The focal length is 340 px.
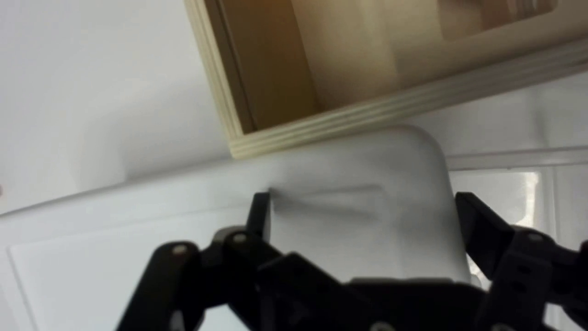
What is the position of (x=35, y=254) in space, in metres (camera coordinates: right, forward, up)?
(-0.167, 0.217, -0.056)

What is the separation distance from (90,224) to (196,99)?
146 mm

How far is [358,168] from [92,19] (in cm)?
32.0

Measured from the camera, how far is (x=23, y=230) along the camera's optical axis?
0.707 ft

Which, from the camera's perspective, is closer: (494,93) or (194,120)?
(494,93)

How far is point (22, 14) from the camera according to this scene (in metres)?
0.354

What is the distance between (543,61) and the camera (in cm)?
10.9

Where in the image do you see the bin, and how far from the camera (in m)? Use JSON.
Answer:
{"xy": [514, 159], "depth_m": 0.226}

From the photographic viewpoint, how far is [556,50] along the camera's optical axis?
108 mm

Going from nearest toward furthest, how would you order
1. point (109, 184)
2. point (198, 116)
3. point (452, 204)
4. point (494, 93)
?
point (494, 93) < point (452, 204) < point (198, 116) < point (109, 184)

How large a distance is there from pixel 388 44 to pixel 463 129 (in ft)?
0.259

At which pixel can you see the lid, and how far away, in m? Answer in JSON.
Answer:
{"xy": [349, 243], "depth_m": 0.154}

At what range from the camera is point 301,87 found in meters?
0.230

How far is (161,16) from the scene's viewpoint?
29.8 cm

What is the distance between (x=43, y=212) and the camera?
20.6 cm

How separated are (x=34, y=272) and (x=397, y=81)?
27.6cm

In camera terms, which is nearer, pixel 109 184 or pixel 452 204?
pixel 452 204

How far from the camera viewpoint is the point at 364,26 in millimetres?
241

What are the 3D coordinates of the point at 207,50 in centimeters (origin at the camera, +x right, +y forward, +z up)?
(-3.8, 14.5, 5.0)
